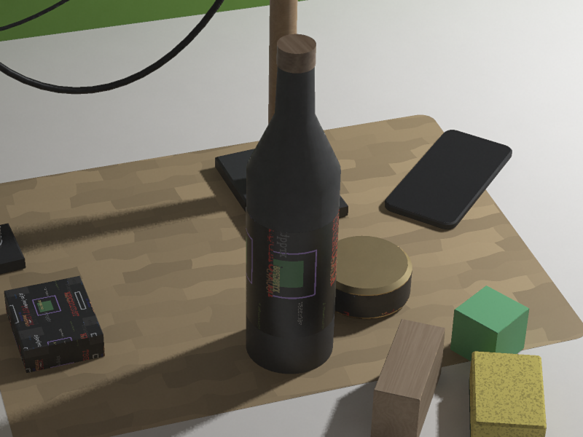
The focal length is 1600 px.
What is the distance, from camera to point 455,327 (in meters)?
1.375

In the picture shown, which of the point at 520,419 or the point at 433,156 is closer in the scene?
the point at 520,419

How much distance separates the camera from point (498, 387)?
1.305 metres

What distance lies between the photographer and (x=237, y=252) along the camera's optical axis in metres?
1.500

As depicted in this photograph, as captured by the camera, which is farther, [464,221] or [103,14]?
[103,14]

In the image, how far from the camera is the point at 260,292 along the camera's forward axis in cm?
132.3

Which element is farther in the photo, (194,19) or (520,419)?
(194,19)

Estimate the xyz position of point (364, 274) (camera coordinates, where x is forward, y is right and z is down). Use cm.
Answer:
(142.0, 6.4, 4.9)

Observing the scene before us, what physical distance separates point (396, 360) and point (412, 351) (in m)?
0.018

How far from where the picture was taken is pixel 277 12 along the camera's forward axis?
1.448m

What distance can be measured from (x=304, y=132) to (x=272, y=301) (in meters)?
0.157

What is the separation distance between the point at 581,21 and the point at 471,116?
0.838ft

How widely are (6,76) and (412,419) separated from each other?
2.276 ft

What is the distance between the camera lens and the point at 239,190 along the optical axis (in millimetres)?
1555

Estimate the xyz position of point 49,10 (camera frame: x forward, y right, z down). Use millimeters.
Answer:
(1362, -206, -177)

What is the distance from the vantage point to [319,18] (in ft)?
6.110

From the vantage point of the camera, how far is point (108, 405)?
1.329 meters
